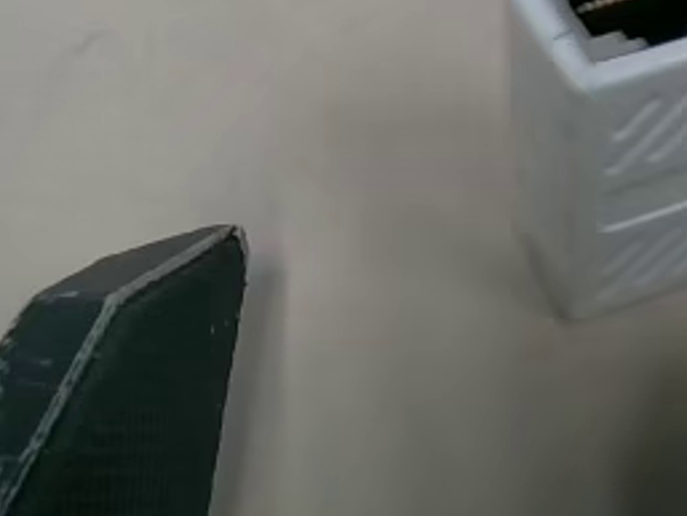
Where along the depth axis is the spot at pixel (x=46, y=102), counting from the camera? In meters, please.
0.13 meters
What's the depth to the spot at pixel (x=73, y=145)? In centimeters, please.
12 centimeters
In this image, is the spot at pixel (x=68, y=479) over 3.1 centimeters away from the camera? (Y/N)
Y
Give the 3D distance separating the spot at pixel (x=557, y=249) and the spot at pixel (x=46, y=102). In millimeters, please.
66 millimeters
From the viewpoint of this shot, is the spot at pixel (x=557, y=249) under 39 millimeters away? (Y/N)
N
